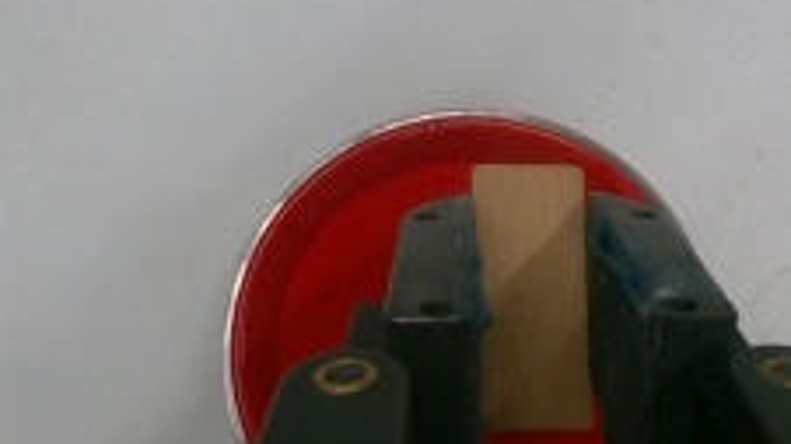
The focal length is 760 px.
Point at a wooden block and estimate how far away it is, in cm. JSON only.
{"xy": [530, 197], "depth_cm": 10.8}
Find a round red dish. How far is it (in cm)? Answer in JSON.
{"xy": [316, 267], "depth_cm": 12.9}
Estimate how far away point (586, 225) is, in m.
0.108
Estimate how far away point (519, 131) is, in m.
0.127
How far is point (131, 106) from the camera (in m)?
0.149
